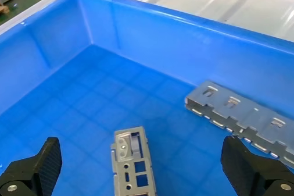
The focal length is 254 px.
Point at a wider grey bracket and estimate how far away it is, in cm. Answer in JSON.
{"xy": [257, 121], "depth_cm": 21.2}
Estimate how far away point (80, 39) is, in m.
0.323
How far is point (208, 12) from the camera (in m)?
0.360
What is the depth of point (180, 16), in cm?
22.4
